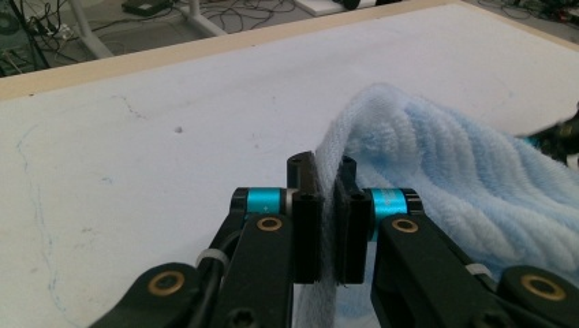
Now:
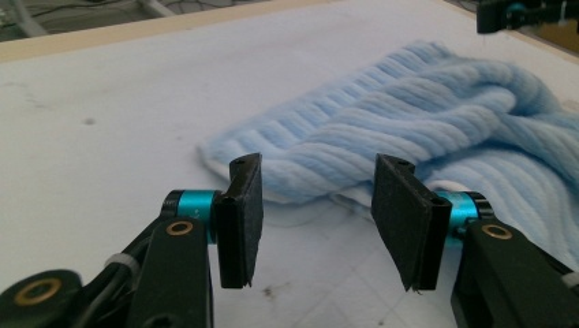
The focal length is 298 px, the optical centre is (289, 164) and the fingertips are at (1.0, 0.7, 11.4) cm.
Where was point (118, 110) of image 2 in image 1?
[201, 120]
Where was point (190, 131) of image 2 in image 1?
[265, 140]
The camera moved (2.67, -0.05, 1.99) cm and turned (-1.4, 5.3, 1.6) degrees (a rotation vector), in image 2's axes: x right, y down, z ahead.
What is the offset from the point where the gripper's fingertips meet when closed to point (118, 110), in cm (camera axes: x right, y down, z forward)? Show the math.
In image 1: (201, 120)
Lens distortion: small
With the camera's turn undone = (201, 120) rotated by (1.4, -5.3, -1.6) degrees = (168, 114)
Parallax in x = 168 − 118 = 50 px
Pixels from centre = 168 − 289 = -121 px
Depth = (focal length × move right − pixels from centre × move ahead) / parallax = (298 × 2.67 − (-121) × 1.99) / 50 = (795.66 − (-240.79)) / 50 = 1036.45 / 50 = 20.7 cm
Right of the camera ≈ -12.0 cm
Down from the camera ≈ -3.8 cm
Offset = (right, down, depth) − fingertips = (-12.0, -3.8, 20.7) − (1.0, 0.7, 11.4) = (-13.0, -4.5, 9.3) cm
Is that point where the fingertips would close? no
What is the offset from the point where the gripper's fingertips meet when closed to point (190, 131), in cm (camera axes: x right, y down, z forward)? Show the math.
In image 1: (265, 140)
Lens distortion: small
With the camera's turn undone = (265, 140) rotated by (1.4, -5.3, -1.6) degrees = (236, 133)
Parallax in x = 236 − 190 = 46 px
Pixels from centre = 236 − 289 = -53 px
Depth = (focal length × move right − pixels from centre × move ahead) / parallax = (298 × 2.67 − (-53) × 1.99) / 46 = (795.66 − (-105.47)) / 46 = 901.13 / 46 = 19.6 cm
Right of the camera = (x − centre x) × depth / focal length = (190 − 289) × 19.6 / 298 = -6.5 cm
Down from the camera = (y − centre y) × depth / focal length = (131 − 164) × 19.6 / 298 = -2.2 cm
Offset = (right, down, depth) − fingertips = (-6.5, -2.2, 19.6) − (1.0, 0.7, 11.4) = (-7.5, -2.9, 8.2) cm
Is that point where the fingertips would close? no
